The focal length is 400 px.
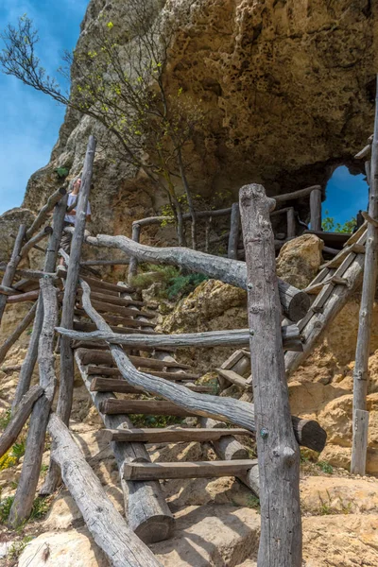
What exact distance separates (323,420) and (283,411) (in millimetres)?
3470

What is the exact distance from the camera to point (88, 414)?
6250mm

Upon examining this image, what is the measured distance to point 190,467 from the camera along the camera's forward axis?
3.17m

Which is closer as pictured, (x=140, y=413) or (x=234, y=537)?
(x=234, y=537)

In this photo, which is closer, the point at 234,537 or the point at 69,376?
the point at 234,537

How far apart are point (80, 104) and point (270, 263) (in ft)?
30.8

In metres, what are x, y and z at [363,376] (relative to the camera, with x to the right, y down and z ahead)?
(2.11, 1.13, 4.79)

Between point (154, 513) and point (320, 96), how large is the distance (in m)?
9.01

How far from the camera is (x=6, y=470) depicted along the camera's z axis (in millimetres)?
4816

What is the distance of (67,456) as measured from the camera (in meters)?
3.31

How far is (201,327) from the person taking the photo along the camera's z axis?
21.8 feet

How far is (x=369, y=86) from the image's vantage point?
27.8ft

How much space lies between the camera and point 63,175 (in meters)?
11.7

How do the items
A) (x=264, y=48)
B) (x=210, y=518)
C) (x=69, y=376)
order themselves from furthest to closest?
(x=264, y=48)
(x=69, y=376)
(x=210, y=518)

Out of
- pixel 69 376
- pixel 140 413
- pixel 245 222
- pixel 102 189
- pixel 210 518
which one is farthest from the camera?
pixel 102 189

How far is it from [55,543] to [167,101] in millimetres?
9425

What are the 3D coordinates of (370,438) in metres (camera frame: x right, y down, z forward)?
(2.24, 1.90, 4.86)

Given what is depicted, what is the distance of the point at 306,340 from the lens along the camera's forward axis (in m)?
4.98

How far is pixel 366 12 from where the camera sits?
715 cm

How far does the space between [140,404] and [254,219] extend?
90.7 inches

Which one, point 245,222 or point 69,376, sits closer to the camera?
point 245,222

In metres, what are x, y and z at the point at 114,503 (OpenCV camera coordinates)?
(-0.65, 1.93, 3.48)

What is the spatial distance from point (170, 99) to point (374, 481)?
8.98 metres
